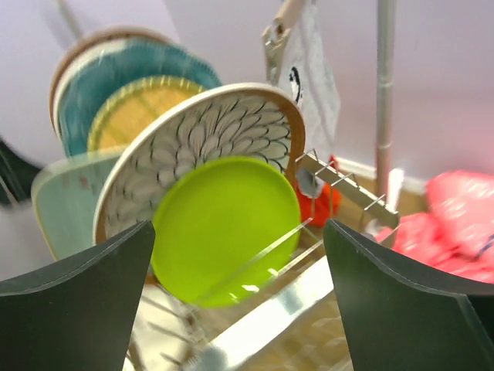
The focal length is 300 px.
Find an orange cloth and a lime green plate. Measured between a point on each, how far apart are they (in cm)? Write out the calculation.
Orange cloth: at (321, 205), depth ~ 60.5 cm
Lime green plate: at (232, 206), depth ~ 27.7 cm
Offset in the image plane ~ 16.0 cm
Depth offset = 60.5 - 27.7 = 32.8 cm
Total distance = sqrt(offset in the image plane**2 + depth offset**2) = sqrt(16.0**2 + 32.8**2) = 36.5 cm
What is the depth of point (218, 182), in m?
0.267
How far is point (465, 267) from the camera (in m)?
0.538
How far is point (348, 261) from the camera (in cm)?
11.2
